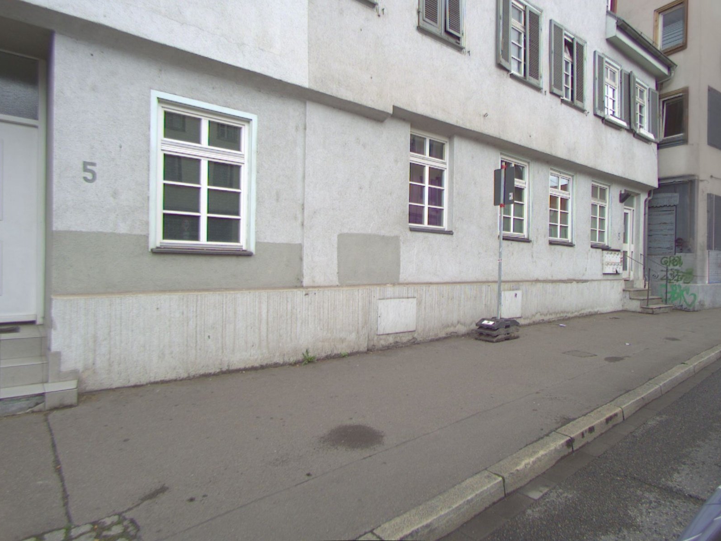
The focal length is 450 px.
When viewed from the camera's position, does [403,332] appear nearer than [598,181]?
Yes

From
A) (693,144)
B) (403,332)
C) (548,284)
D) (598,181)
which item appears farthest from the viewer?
(693,144)

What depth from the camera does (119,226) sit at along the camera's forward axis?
4895 millimetres

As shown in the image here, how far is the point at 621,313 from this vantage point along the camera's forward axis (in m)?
11.2

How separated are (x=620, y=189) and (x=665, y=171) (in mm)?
2670

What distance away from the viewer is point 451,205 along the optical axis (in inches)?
318

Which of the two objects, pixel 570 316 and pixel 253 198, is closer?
pixel 253 198

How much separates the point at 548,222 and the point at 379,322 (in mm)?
5627

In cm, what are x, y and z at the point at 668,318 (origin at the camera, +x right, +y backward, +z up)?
(733, -1047, -111)

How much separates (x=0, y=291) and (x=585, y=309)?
11.4 m

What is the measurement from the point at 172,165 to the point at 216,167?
51 cm

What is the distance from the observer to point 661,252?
1389 cm

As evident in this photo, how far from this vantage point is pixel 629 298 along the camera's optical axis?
12.4 m

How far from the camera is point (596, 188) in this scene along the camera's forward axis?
38.7 feet

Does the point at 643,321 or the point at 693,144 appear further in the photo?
the point at 693,144

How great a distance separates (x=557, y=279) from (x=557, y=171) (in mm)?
2486

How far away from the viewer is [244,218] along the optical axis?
5.81 m

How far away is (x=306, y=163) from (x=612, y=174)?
9572 mm

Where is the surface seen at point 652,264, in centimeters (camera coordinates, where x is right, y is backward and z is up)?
(937, -1410, 19)

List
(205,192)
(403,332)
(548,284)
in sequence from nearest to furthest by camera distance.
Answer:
(205,192), (403,332), (548,284)

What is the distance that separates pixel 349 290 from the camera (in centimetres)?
654

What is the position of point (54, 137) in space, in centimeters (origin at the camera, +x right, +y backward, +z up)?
(-304, -454, 128)

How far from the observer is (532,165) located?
459 inches
